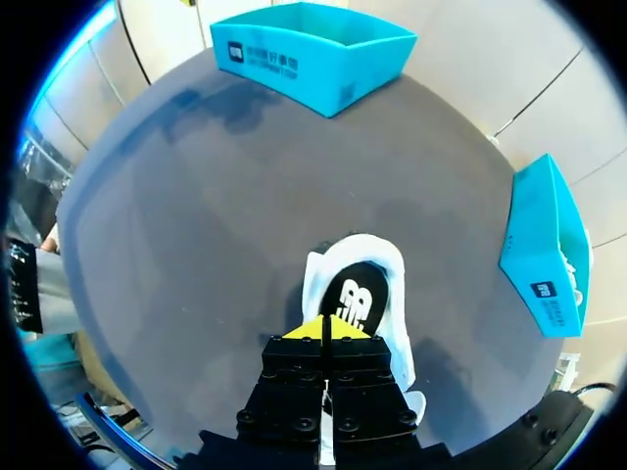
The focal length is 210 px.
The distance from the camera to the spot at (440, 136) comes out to 0.34m.
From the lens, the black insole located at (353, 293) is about 0.18m away.
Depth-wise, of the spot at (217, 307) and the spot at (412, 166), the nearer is the spot at (217, 307).
